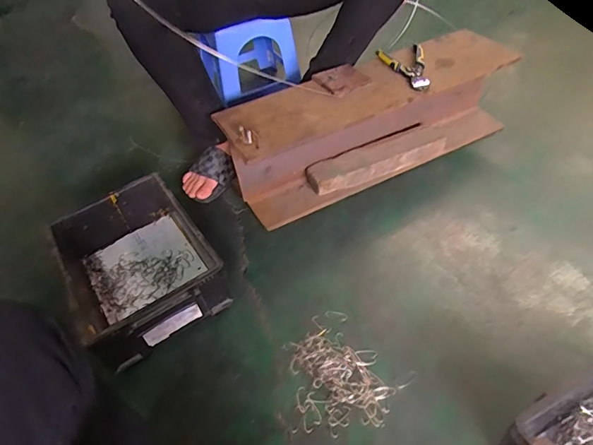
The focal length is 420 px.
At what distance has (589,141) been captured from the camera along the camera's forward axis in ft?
3.605

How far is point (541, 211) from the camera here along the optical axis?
90.3cm

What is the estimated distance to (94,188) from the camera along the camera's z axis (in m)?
1.117

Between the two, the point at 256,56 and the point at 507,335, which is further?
the point at 256,56

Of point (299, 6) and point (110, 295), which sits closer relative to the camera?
point (110, 295)

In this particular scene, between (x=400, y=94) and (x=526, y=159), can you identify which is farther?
(x=526, y=159)

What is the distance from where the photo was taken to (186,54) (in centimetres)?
85.6

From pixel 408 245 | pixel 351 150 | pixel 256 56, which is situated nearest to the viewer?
pixel 408 245

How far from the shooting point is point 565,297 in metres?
0.768

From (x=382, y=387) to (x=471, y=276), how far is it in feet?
0.967

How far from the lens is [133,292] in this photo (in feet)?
2.771

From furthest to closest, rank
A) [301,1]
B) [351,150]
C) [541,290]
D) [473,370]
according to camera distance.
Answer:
1. [301,1]
2. [351,150]
3. [541,290]
4. [473,370]

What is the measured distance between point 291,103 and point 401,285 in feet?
1.480

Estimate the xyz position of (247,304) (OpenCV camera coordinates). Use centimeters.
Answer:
(-9.5, 15.9, 81.4)

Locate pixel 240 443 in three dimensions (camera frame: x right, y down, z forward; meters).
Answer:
(-0.085, 0.334, 0.639)

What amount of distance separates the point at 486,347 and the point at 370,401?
226 millimetres

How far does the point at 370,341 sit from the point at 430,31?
1161mm

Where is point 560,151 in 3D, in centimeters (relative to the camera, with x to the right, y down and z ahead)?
(66.4, -17.9, 106.4)

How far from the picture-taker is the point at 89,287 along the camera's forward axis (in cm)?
84.6

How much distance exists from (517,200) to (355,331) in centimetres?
48.6

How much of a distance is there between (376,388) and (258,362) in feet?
0.657

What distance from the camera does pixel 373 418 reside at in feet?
2.123

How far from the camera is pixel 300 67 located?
1.271 m
